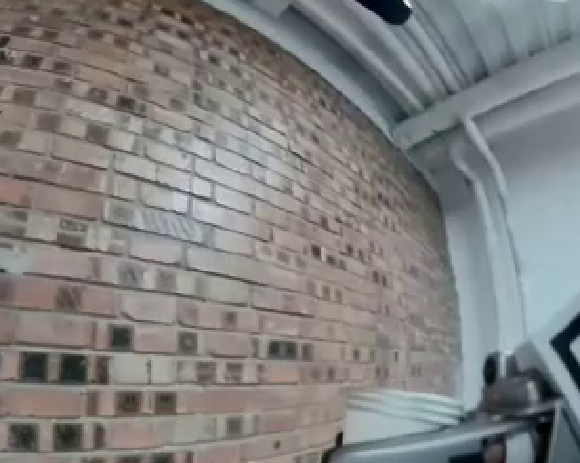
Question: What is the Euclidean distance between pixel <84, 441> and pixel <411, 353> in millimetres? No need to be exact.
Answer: I get 1282 millimeters.

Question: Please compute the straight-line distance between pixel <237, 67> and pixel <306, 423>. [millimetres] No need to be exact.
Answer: Estimated: 1095 millimeters.

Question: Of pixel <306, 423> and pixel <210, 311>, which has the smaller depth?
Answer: The closer one is pixel <210, 311>.

